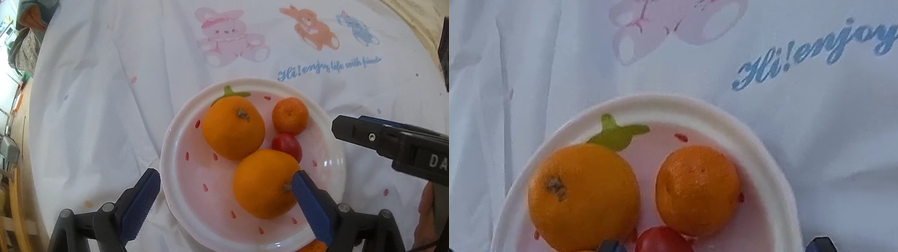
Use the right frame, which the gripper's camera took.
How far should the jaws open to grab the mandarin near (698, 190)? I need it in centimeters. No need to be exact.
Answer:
4
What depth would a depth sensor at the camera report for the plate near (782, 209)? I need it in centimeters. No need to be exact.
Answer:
16
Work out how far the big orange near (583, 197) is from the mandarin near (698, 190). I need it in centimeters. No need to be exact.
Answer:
6
